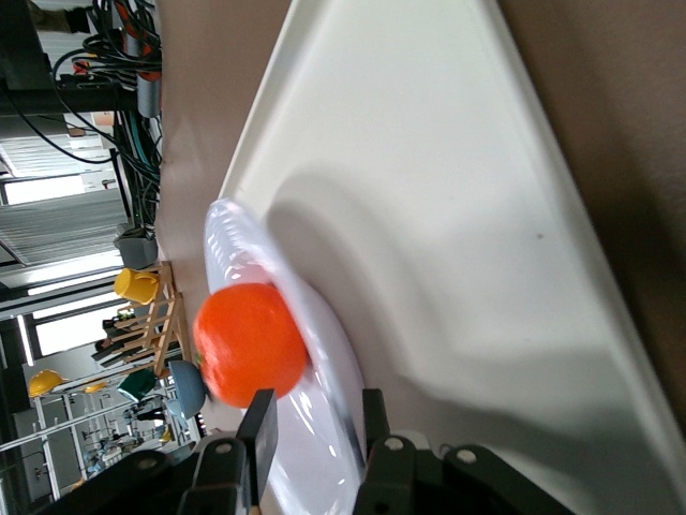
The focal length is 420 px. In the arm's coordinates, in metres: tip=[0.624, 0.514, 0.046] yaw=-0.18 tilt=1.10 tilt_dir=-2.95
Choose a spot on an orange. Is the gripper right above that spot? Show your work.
Orange: pixel (249, 341)
Spot straight below the gripper: (395, 377)
Gap right in the picture ≈ -0.048 m
Gap up in the picture ≈ 0.007 m
Picture right, in the arm's axes = (cos(yaw), sin(yaw)) = (cos(-0.18), sin(-0.18)) = (0.984, -0.179)
Picture up, in the arm's axes = (-sin(yaw), cos(yaw)) = (0.179, 0.984)
Move = gap right × picture right + gap up × picture up = -0.048 × (0.984, -0.179) + 0.007 × (0.179, 0.984) = (-0.046, 0.015) m
Target = tip + move = (0.624, 0.514) + (-0.046, 0.015) = (0.578, 0.529) m
Distance to move = √((-0.046)² + 0.015²) = 0.048 m
Lined up (within 0.02 m)? 0.048 ≥ 0.02, so no
